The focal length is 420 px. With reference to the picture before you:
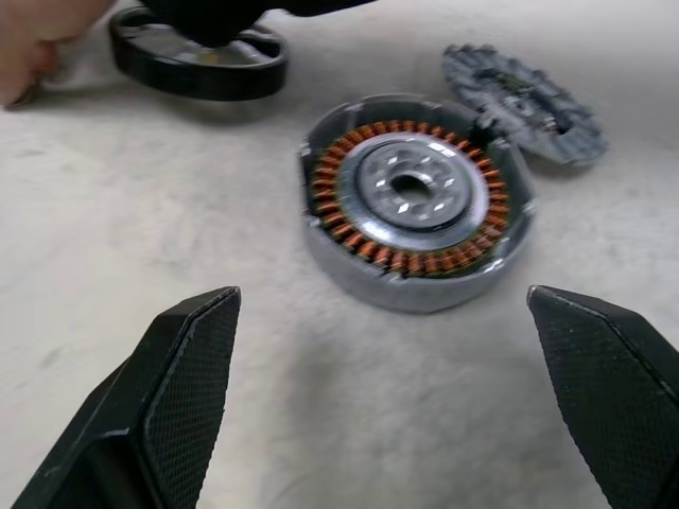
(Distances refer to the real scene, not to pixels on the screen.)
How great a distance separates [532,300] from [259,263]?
0.10m

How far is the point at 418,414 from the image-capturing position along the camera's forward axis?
13.7 centimetres

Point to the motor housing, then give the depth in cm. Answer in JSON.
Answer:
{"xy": [415, 215], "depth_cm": 15.0}

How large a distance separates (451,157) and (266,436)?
124 mm

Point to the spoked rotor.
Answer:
(201, 51)

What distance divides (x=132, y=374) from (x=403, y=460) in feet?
0.31

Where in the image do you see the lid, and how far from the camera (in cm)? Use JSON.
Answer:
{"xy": [523, 103], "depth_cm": 20.8}

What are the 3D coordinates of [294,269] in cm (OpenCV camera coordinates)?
(-1.5, 0.5, 16.1)

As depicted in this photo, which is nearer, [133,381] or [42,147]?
[133,381]

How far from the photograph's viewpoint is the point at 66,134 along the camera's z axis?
18.8cm

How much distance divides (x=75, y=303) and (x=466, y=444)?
0.14 m

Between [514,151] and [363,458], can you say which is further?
[514,151]

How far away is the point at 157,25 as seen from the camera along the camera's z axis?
0.19m

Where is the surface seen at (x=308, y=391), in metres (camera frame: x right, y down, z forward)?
(-0.009, 0.044, 0.137)

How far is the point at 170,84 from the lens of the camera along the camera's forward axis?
169mm

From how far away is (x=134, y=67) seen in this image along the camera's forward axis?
0.17 meters

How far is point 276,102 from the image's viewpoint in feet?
0.69

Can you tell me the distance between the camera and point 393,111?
0.591 feet

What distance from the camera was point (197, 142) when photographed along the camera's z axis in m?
0.19
